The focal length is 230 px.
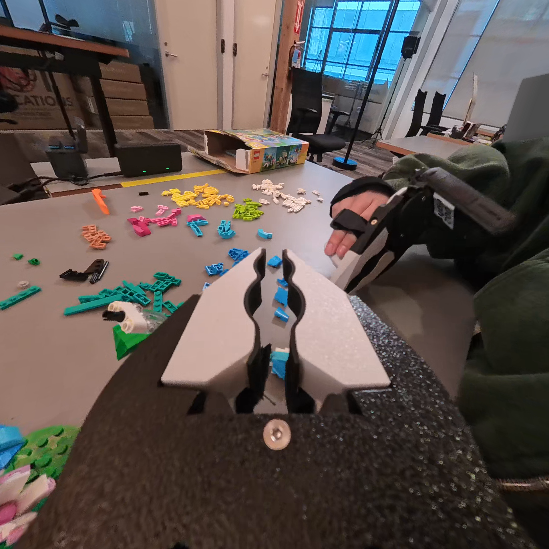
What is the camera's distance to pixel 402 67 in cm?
494.4

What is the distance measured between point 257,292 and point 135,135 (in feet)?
13.113

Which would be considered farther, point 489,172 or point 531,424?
point 489,172

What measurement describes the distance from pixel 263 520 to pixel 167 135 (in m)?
4.264

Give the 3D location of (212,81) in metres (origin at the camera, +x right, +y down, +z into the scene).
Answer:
(-1.003, -3.119, 3.714)

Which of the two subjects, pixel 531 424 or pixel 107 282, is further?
pixel 107 282

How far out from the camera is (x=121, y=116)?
10.275 feet

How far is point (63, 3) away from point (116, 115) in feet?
3.181

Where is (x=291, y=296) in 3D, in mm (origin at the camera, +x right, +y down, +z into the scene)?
(8, 10, 106)

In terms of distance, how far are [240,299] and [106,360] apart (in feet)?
0.570

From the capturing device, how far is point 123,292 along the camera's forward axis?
245 millimetres

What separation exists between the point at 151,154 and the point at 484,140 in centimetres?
335.7

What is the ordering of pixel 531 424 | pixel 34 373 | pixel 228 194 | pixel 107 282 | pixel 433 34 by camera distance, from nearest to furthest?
pixel 531 424
pixel 34 373
pixel 107 282
pixel 228 194
pixel 433 34

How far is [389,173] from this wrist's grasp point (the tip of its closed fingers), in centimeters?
28.4

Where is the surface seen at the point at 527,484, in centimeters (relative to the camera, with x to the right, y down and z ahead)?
(16.3, 13.5, 14.8)

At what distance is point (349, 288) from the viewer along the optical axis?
0.273 meters

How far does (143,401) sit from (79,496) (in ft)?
0.060

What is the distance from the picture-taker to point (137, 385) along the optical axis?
6.2 centimetres

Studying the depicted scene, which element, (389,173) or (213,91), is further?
(213,91)

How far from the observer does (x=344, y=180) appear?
687mm

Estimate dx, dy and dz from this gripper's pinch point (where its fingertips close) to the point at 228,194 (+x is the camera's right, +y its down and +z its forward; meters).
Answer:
(-0.097, -0.153, 0.335)

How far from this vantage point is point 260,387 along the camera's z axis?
7.71 inches

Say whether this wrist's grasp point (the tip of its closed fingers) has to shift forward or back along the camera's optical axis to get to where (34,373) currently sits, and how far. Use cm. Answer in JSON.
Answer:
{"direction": "forward", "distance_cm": 2.6}

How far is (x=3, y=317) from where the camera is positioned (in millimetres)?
208

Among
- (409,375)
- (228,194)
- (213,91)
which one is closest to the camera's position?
(409,375)

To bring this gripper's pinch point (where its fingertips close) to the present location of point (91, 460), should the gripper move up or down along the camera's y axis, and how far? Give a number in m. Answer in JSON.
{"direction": "down", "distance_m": 0.054}

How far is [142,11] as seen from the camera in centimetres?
276.9
